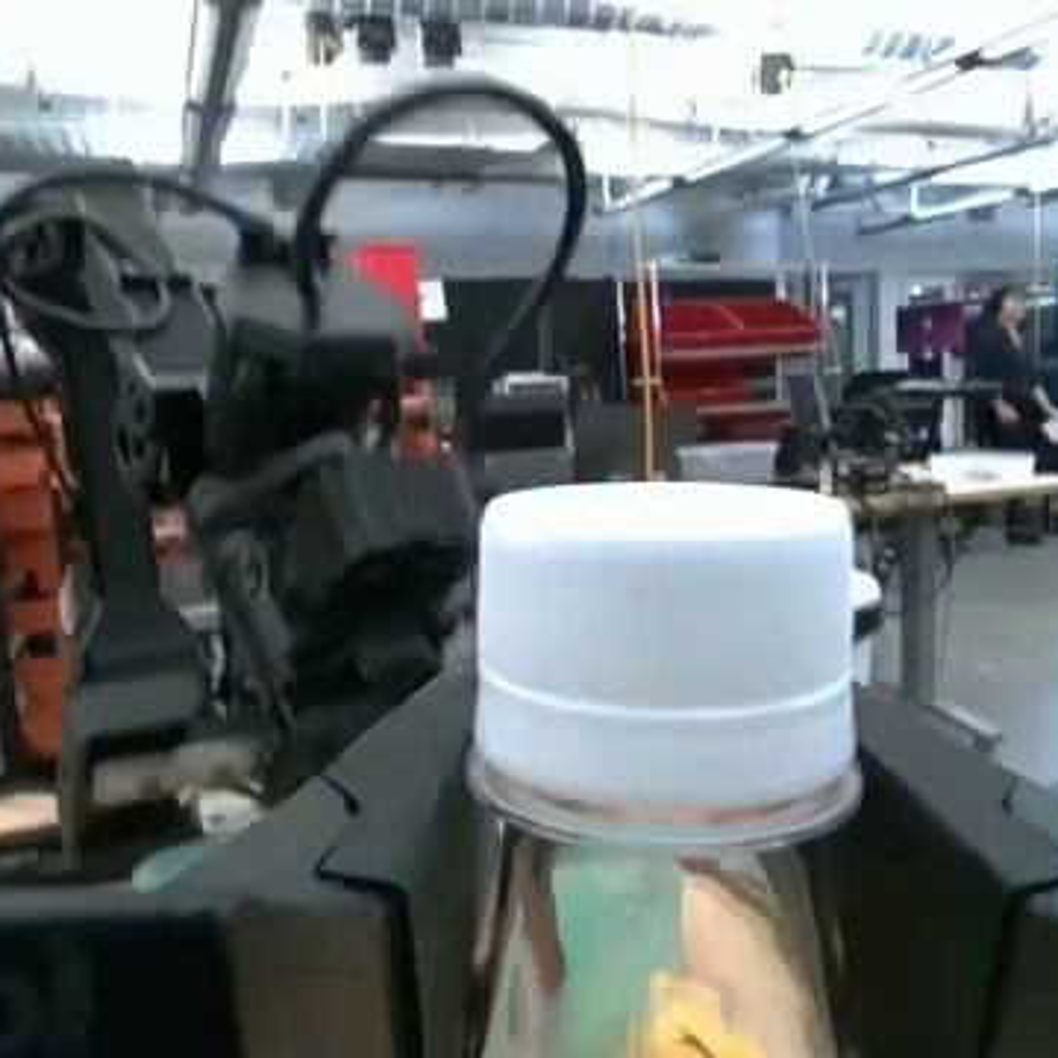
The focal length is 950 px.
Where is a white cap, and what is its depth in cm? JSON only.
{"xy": [665, 589], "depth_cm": 7.1}
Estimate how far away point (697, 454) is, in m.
2.719
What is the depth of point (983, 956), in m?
0.061
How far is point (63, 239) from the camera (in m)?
0.485
